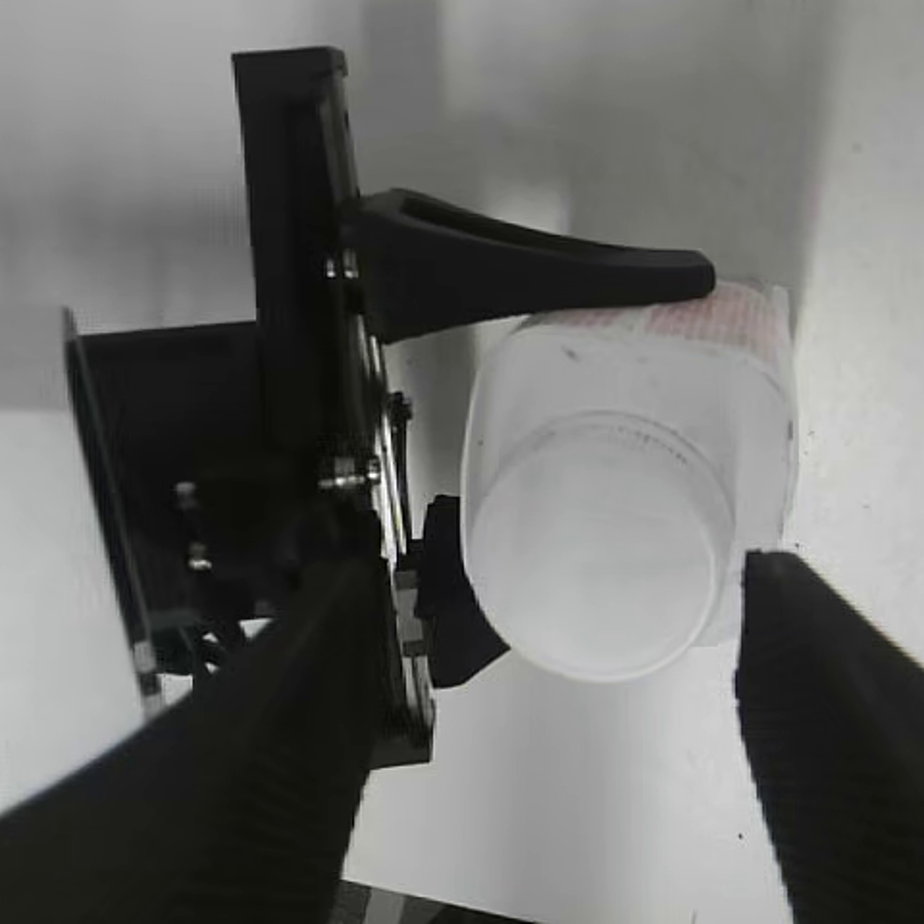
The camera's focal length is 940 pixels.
Relative to my fingertips, how far to the side is the bottle, in millimetres?
10 mm right

How far in front of the end effector tip, along its axis, is the bottle, in millimetres?
18 mm

In the eye-in-hand camera, how far vertically is the bottle from the gripper's approach line, in millimetres?
15 mm up

